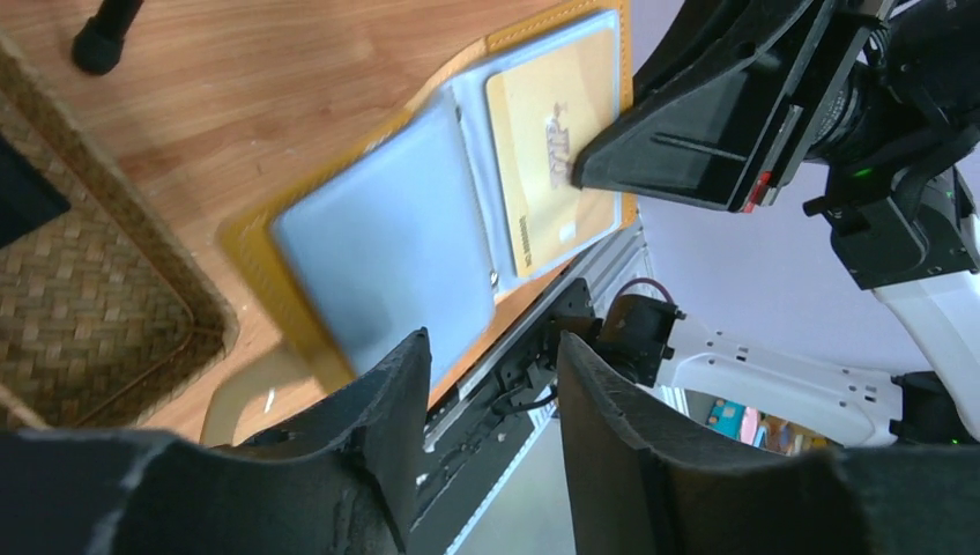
Query: If I crop the image to keep only what lies left of the gripper, will the yellow leather still be in the crop?
Result: Yes
Query: Sliding a ruler held flat across the picture from its bottom edge upward, which of the yellow leather or the tan-gold credit card at (552,97) does the ruler reach first?
Result: The yellow leather
Query: Making a two-panel strip of the tan-gold credit card at (552,97) and the yellow leather arranged as they are in the photo, which panel goes on the right, the yellow leather or the tan-gold credit card at (552,97)?
Result: The tan-gold credit card
Query: First claim: the tan-gold credit card at (552,97) is closer to the camera than the yellow leather. Second claim: the yellow leather is closer to the camera than the tan-gold credit card at (552,97). Which should be rejected, the second claim or the first claim?
Result: The first claim
Query: With a gradient filter shading the upper part of the frame, which of the tan-gold credit card at (552,97) or the yellow leather receives heavier shading?
Result: The tan-gold credit card
